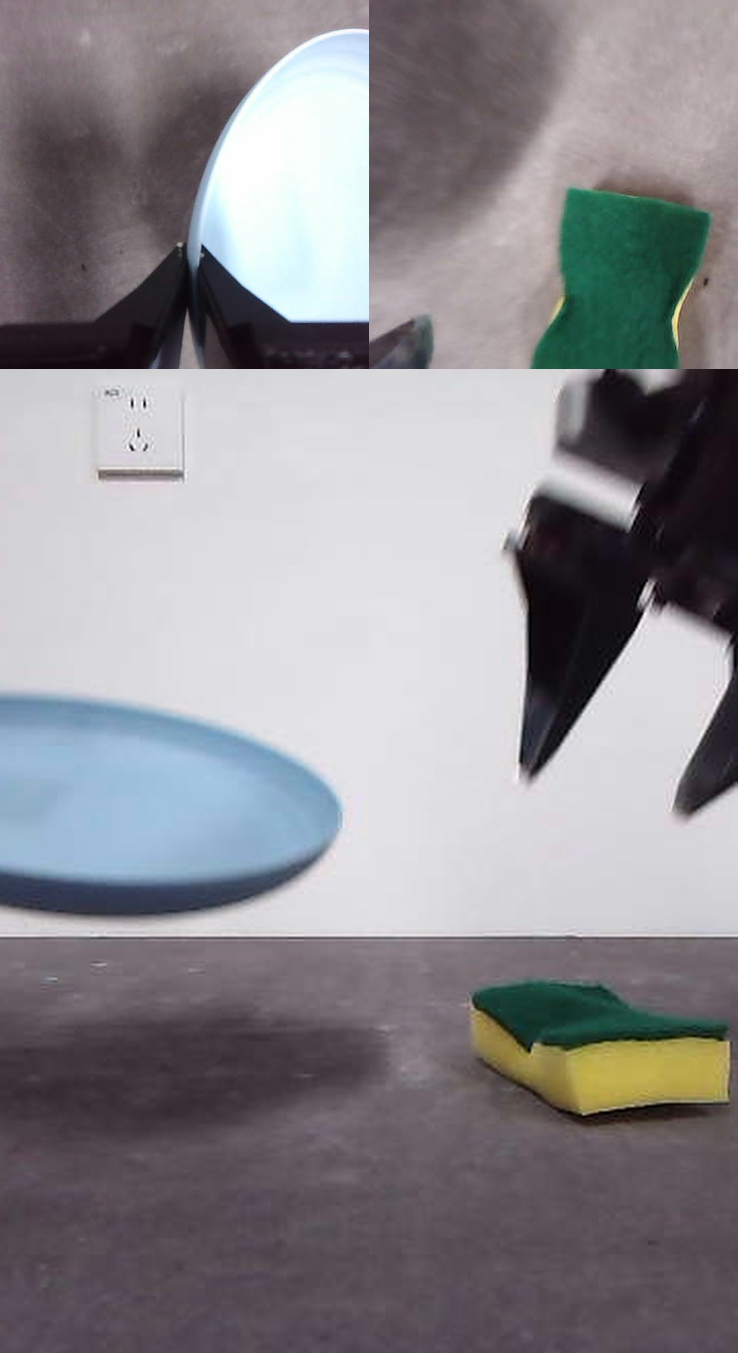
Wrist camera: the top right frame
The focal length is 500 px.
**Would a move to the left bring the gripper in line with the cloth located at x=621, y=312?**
no

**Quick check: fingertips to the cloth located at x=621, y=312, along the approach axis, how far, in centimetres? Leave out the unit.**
8.2

